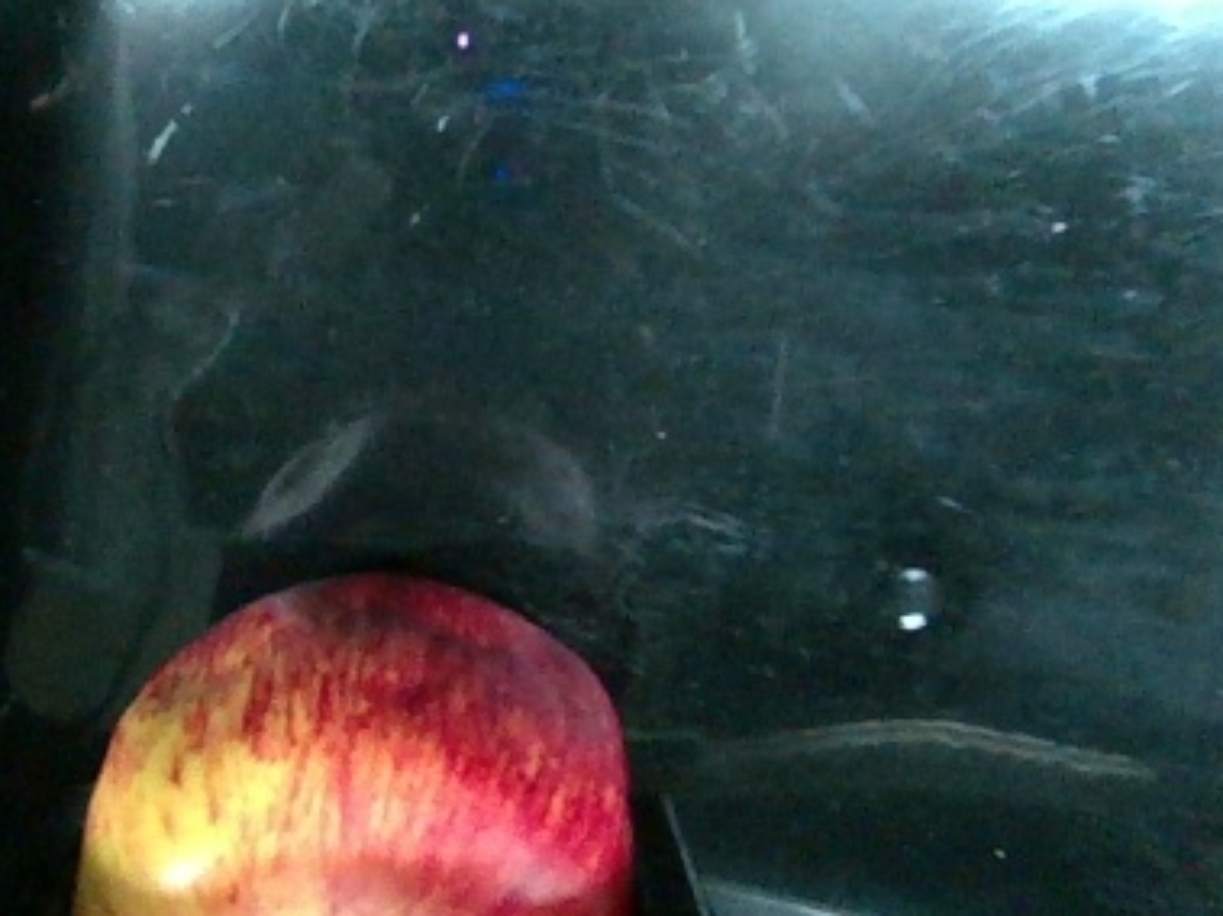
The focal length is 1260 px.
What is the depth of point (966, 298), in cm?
15.7
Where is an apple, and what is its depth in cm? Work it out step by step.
Location: (353, 904)
Edges: (79, 877), (630, 877)
Apparent size = 630 - 79 = 551 px
True size ≈ 5.6 cm
Distance = focal length × true size / apparent size = 1260 × 5.6 / 551 = 12.8 cm
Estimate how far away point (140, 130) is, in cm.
16.0
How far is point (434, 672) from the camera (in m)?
0.135
